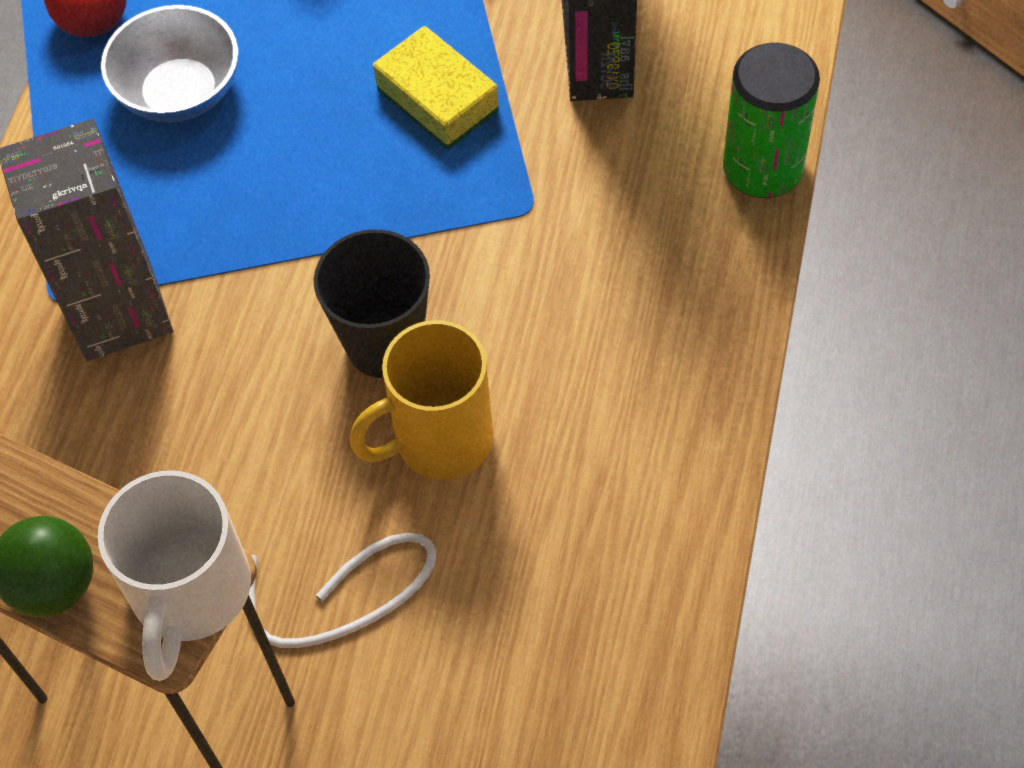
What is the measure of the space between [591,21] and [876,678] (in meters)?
1.007

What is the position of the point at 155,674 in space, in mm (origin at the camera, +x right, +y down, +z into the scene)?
(-190, 155, 949)

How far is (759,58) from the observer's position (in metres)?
1.362

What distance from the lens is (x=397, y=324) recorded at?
1.294 metres

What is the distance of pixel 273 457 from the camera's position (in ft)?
4.421

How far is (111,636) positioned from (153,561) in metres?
0.049

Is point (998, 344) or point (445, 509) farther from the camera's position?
point (998, 344)

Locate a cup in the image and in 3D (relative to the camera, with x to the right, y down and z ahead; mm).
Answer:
[372,292], at (-108, -71, 1381)

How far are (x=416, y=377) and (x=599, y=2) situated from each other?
1.091ft

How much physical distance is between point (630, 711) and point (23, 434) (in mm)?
511

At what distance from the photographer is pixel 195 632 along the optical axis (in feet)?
3.273

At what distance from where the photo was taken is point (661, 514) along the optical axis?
1.313 meters

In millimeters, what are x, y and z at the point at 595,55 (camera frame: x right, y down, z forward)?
(68, -268, 1450)

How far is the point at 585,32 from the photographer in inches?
56.10

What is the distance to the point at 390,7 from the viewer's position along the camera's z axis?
1.556m

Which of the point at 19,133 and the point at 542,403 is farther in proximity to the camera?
the point at 19,133

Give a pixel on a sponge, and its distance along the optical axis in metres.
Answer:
(436,87), 1.467 metres

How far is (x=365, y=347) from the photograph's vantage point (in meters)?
1.322

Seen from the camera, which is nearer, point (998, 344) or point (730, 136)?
point (730, 136)
